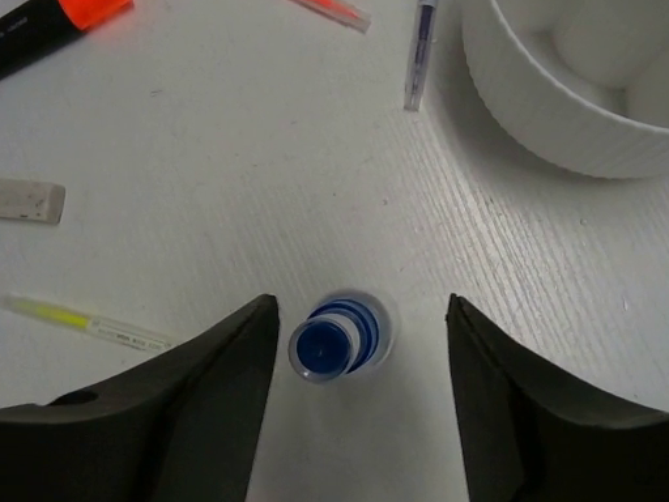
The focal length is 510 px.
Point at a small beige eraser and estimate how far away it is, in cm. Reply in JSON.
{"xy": [15, 199], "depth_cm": 26.5}
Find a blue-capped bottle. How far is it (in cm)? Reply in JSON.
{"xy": [346, 336], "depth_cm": 13.3}
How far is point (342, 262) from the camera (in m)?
0.261
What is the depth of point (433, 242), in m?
0.259
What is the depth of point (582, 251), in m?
0.254
